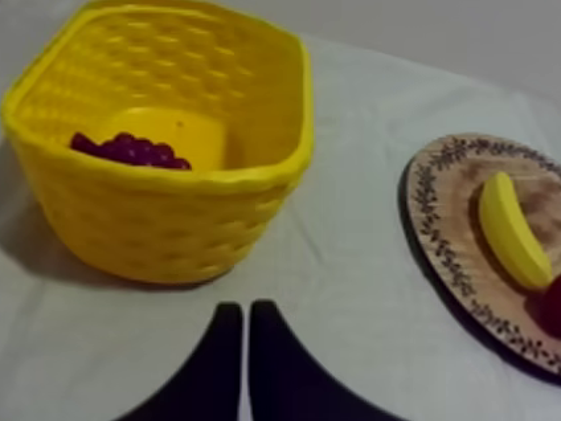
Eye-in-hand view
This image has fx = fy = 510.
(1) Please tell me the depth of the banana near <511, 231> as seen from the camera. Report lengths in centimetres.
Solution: 41.0 centimetres.
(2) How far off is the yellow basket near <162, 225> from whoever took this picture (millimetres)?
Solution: 276 millimetres.
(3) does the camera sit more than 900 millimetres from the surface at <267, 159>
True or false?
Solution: False.
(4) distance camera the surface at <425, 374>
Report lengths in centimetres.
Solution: 32.6 centimetres.
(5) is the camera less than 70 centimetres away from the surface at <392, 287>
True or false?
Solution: True.
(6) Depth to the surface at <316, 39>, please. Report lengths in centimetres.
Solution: 67.8 centimetres.
